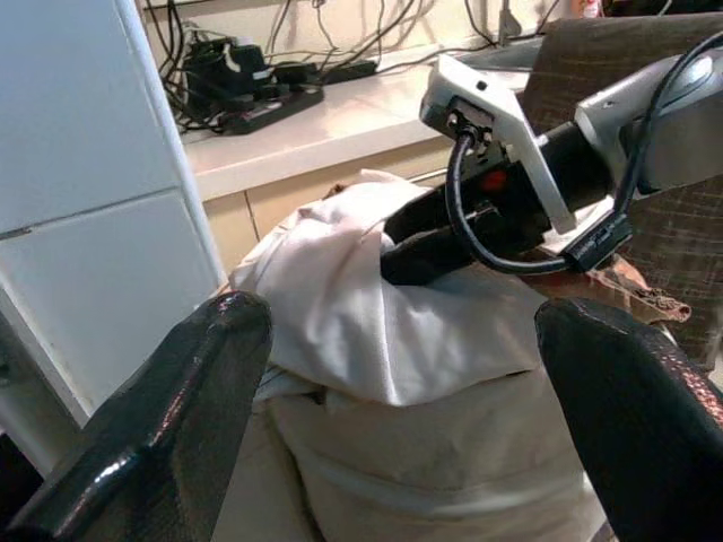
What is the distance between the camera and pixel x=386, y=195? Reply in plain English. The distance from the camera to pixel x=386, y=195 is 0.376 metres.
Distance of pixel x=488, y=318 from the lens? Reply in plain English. The estimated depth of pixel x=488, y=318 from the camera is 0.269 metres.
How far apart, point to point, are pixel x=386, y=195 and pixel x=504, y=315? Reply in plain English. Pixel x=504, y=315 lies at a distance from pixel x=386, y=195 of about 0.151 metres.
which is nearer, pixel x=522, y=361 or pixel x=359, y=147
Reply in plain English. Of pixel x=522, y=361 and pixel x=359, y=147, the shallower in depth is pixel x=522, y=361.
